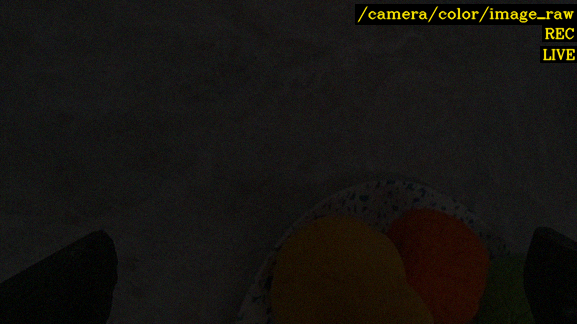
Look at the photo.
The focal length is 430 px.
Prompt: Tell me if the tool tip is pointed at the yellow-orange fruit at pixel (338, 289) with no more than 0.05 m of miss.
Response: No.

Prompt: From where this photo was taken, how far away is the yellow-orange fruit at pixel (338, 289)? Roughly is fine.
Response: 0.18 m.

